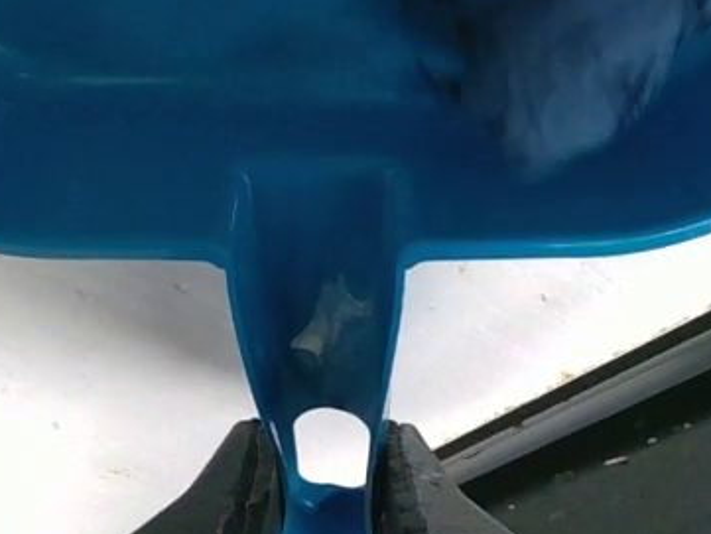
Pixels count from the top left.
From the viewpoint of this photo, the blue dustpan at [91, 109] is 10.9 centimetres away.
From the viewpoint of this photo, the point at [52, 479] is 18.8 centimetres away.
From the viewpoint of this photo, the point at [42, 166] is 10.2 centimetres away.
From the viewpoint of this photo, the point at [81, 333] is 14.8 centimetres away.
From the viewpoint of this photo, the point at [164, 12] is 10.5 centimetres away.
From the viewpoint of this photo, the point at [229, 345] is 15.0 centimetres away.
